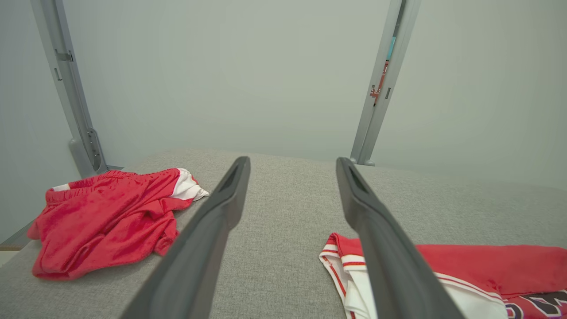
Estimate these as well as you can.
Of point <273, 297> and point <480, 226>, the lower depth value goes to point <273, 297>.
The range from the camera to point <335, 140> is 751 millimeters.
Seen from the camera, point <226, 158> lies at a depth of 438 millimeters.
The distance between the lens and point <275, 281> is 218 millimeters.
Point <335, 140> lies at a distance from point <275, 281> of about 592 millimeters.
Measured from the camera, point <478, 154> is 741 millimeters away.
